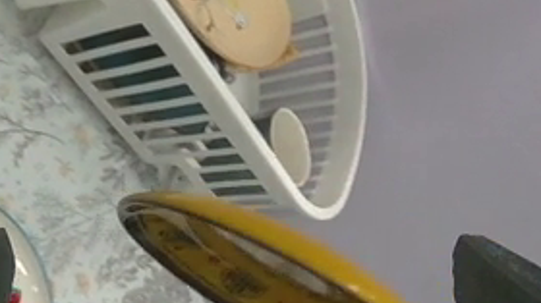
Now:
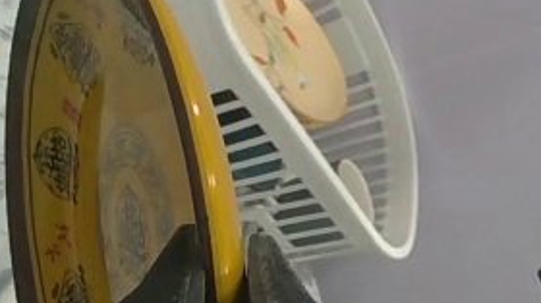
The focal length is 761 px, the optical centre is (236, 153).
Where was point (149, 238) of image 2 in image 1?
moved
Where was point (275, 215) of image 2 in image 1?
[201, 160]
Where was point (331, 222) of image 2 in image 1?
[253, 175]
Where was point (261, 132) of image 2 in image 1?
[176, 73]
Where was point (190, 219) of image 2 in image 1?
moved
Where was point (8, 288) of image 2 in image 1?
out of view
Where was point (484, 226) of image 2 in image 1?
[427, 192]
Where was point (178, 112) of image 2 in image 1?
moved
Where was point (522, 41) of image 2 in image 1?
out of view
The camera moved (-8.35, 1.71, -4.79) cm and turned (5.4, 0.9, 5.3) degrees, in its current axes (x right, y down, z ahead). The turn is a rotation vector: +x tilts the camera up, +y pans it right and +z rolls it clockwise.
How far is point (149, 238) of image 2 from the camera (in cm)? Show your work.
Same point in image 1: it moved, so can't triangulate
Depth by eye: about 17.7 cm
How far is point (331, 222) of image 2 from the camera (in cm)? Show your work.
Same point in image 1: (253, 175)
Lens distortion: small
Without the rotation = (253, 175) rotated by (-5.4, -0.9, -5.3) degrees = (246, 246)
Parallax in x = 246 - 331 = -85 px
Pixels from centre = 246 - 236 = 10 px
Depth = (focal length * move right - pixels from centre * move ahead) / parallax = (761 * (-8.35) - 10 * (-4.79)) / (-85) = (-6354.35 - (-47.9)) / (-85) = -6306.45 / (-85) = 74.2 cm
